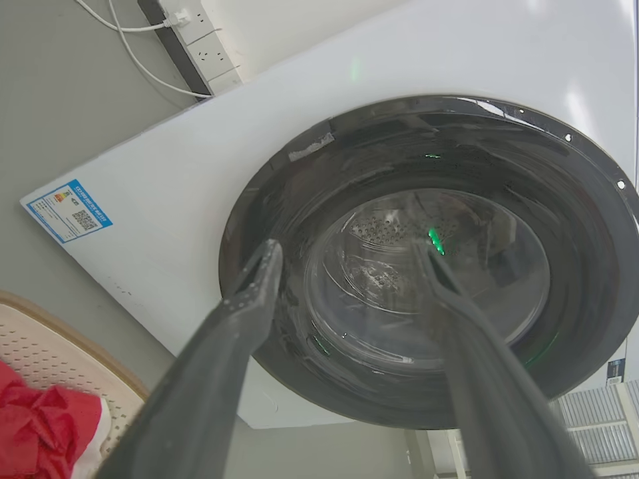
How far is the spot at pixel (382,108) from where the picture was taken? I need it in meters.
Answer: Looking through the camera, the spot at pixel (382,108) is about 0.271 m away.
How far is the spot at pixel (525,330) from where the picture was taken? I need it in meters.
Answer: Looking through the camera, the spot at pixel (525,330) is about 0.402 m away.
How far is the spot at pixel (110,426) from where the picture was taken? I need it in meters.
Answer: Looking through the camera, the spot at pixel (110,426) is about 0.430 m away.
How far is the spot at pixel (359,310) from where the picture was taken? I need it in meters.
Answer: Looking through the camera, the spot at pixel (359,310) is about 0.502 m away.
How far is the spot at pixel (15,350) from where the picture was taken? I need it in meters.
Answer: Looking through the camera, the spot at pixel (15,350) is about 0.373 m away.
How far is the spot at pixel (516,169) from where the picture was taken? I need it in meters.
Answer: Looking through the camera, the spot at pixel (516,169) is about 0.277 m away.
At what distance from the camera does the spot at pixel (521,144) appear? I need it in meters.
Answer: The spot at pixel (521,144) sits 0.260 m from the camera.
